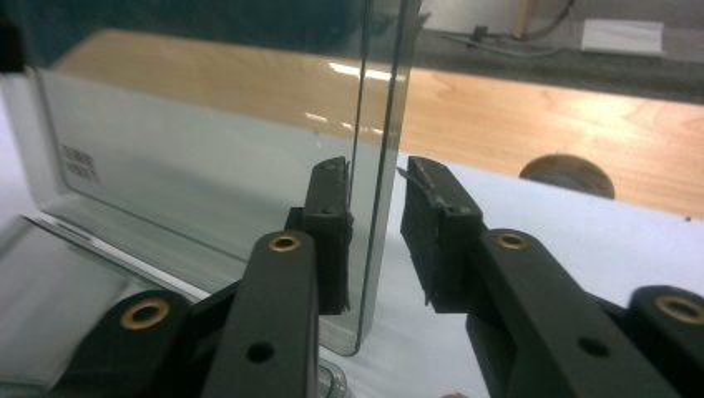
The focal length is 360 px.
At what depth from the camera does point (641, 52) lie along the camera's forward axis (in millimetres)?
1199

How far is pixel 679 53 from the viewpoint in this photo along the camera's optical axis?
1.163 m

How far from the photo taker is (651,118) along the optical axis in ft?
0.736

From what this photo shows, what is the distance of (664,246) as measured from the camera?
16.1cm

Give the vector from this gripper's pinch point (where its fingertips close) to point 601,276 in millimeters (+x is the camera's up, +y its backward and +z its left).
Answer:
(-28, -47, -103)

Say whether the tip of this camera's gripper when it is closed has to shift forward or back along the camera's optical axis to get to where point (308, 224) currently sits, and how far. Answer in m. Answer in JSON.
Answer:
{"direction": "back", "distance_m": 0.030}

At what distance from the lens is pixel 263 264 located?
2.80 inches

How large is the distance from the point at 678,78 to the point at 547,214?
4.439 ft

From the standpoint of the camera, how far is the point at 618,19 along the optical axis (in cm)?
131.4

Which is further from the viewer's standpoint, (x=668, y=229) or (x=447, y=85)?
(x=447, y=85)

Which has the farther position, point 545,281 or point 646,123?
point 646,123

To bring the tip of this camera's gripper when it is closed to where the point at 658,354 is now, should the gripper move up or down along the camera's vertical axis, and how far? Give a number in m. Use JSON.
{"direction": "down", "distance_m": 0.018}

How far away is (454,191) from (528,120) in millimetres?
187

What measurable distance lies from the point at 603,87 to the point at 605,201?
1237mm

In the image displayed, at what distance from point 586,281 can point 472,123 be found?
129 millimetres

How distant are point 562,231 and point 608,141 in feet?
0.292

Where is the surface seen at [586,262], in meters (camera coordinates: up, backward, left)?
(-0.029, -0.164, -0.107)

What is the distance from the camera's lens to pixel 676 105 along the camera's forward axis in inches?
8.89

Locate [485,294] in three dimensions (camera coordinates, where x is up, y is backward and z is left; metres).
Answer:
(-0.020, -0.074, -0.027)

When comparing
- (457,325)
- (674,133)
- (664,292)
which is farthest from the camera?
(674,133)

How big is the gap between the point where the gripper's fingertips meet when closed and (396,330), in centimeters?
7.5

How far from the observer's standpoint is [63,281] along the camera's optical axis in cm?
17.4

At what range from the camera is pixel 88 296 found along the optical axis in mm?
186

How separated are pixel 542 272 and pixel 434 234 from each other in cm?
2.4

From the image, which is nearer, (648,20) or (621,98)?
(621,98)

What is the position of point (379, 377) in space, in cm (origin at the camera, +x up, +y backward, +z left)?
(-7.7, -15.4, -1.2)

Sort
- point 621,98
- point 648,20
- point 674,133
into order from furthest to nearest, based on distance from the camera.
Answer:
point 648,20 → point 621,98 → point 674,133
